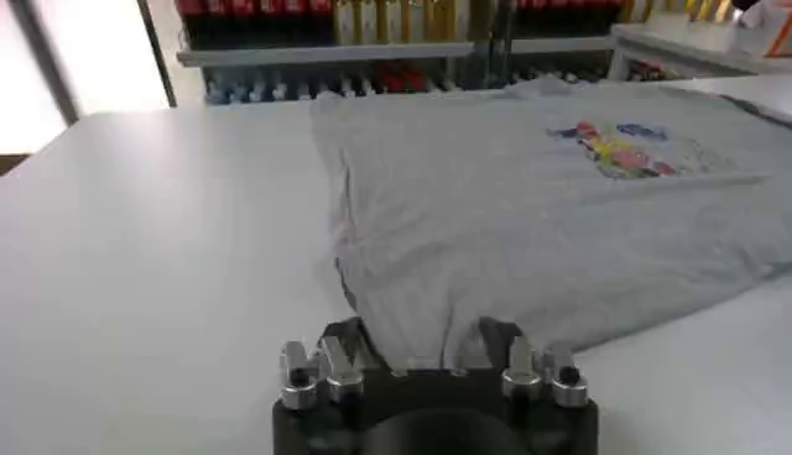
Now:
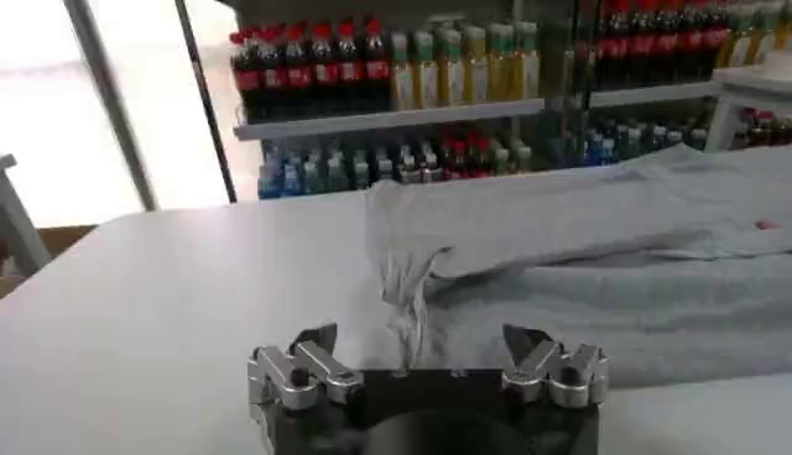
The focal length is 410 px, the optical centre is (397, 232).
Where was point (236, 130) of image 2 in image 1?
[179, 55]
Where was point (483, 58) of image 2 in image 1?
[419, 0]
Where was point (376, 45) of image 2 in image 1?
out of view
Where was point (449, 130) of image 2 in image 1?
[388, 68]
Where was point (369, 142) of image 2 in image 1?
[312, 77]
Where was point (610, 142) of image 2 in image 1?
hidden
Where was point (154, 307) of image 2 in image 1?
[155, 166]
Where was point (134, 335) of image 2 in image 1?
[146, 180]
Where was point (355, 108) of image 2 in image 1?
[298, 40]
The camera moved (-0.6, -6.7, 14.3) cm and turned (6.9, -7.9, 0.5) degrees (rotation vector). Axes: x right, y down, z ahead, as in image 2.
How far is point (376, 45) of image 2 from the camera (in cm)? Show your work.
In image 1: out of view, so can't triangulate
Depth ≈ 110.5 cm
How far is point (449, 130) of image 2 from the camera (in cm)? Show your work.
In image 1: (388, 68)
Lens distortion: small
With the camera's turn undone = (388, 68) rotated by (-6.9, 7.9, -0.5) degrees = (443, 122)
Shift in y = 122 - 130 = -8 px, too small to triangulate
Depth ≈ 137.6 cm
